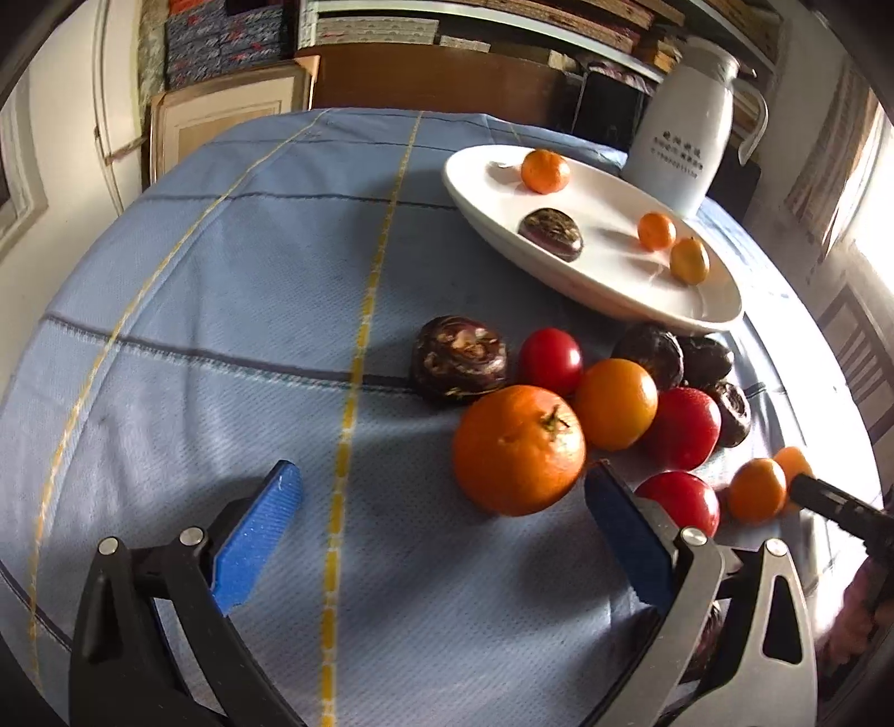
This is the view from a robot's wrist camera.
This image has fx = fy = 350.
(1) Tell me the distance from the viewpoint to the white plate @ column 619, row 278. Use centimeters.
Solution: 21.1 centimeters.
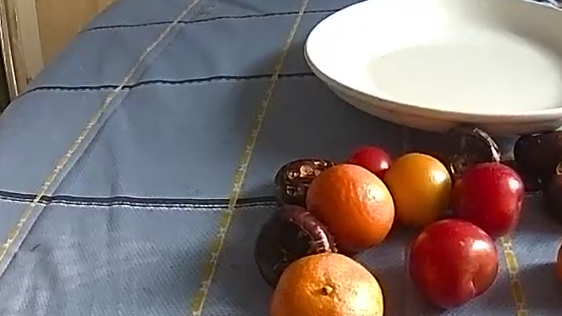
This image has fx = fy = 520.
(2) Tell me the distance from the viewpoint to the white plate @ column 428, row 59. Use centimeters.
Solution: 42.7 centimeters.
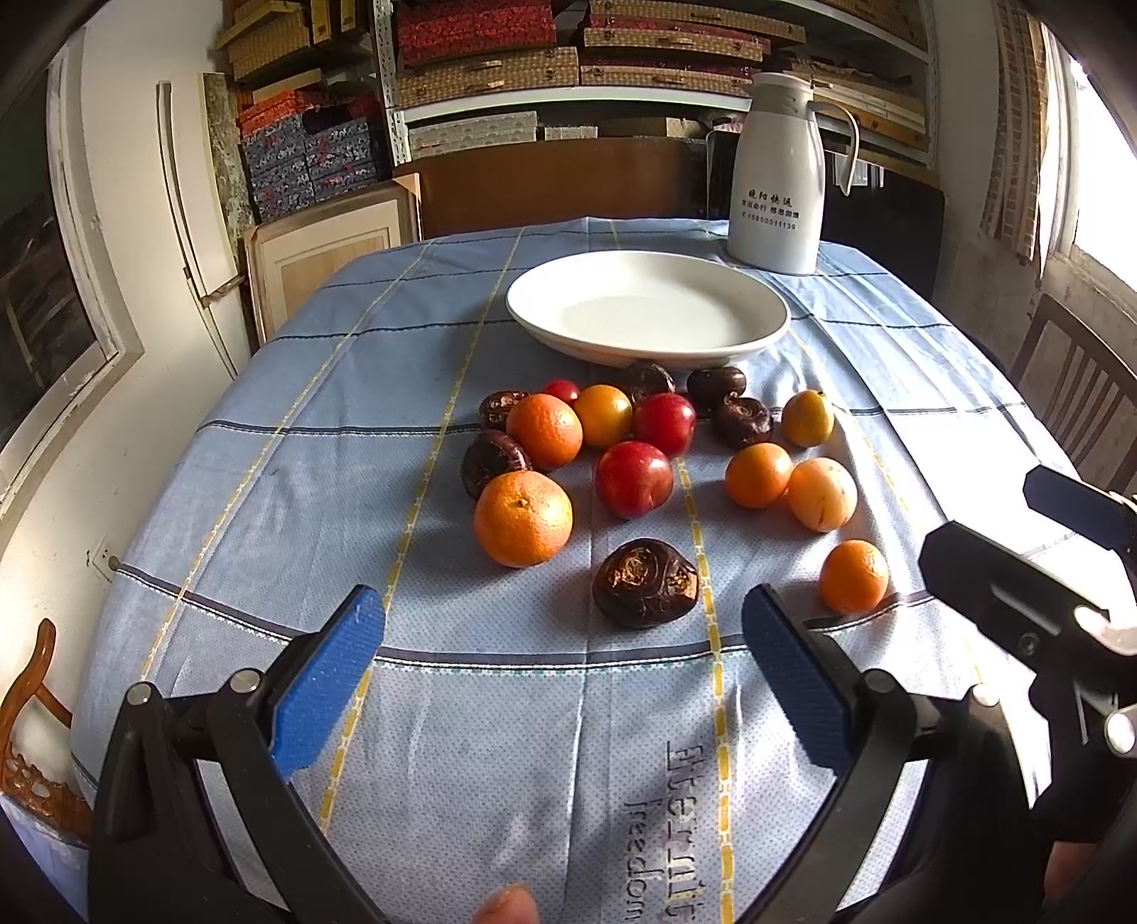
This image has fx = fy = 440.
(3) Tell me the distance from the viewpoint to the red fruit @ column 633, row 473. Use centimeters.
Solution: 21.7 centimeters.
